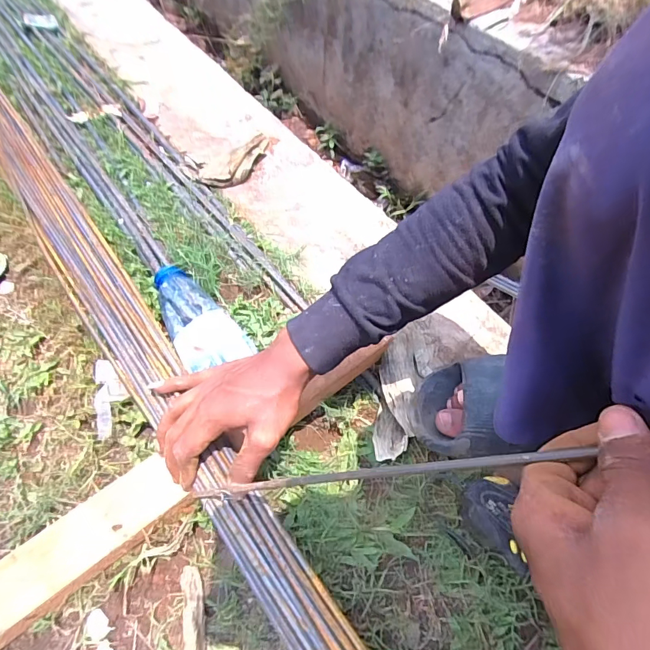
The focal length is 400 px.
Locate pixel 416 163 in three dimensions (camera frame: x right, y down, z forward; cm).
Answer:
(29.4, -51.7, 129.6)

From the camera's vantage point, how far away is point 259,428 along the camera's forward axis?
339mm

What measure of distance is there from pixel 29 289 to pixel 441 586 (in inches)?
23.60

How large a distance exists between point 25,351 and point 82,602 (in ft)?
0.930

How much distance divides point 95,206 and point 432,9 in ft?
3.201

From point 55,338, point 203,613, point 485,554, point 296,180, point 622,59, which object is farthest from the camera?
point 296,180

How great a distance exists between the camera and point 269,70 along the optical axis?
1.558 metres

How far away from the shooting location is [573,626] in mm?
139

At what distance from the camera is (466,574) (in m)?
0.387

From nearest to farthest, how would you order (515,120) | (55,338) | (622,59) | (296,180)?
(622,59)
(55,338)
(296,180)
(515,120)

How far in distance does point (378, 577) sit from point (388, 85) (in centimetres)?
130.5

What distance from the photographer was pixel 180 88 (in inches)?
31.68

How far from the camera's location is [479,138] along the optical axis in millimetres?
1073

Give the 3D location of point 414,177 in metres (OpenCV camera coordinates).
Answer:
(0.294, -0.483, 1.321)

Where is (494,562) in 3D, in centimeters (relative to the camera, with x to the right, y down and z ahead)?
(16.3, 22.9, 38.8)

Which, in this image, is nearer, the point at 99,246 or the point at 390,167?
the point at 99,246

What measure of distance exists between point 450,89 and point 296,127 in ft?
2.243

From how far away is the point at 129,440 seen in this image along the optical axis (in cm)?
43.6

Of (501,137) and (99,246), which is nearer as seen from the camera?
(99,246)

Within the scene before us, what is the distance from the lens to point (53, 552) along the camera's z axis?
35.3 cm

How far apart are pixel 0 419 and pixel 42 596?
0.200 m

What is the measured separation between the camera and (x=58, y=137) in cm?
69.9

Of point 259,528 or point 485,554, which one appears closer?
point 259,528
